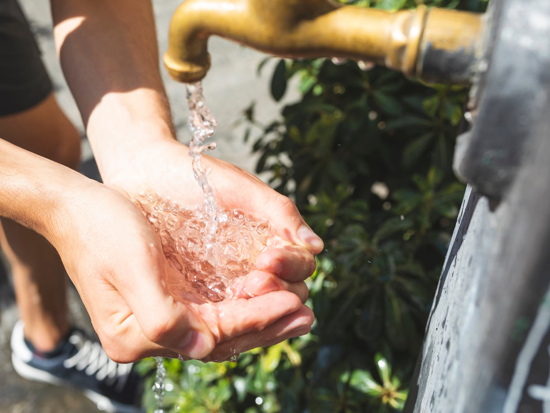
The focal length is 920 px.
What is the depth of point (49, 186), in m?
0.565
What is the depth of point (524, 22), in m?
0.369
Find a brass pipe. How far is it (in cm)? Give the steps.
Pixel: (317, 17)
Opposite edges: (187, 0), (475, 40)
Apparent span = √((475 - 187)² + (40 - 0)²) = 291 px
Actual span ≈ 14.2 cm
Depth = focal length × actual span / apparent span = 920 × 14.2 / 291 = 44.9 cm
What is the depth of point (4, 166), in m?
0.567
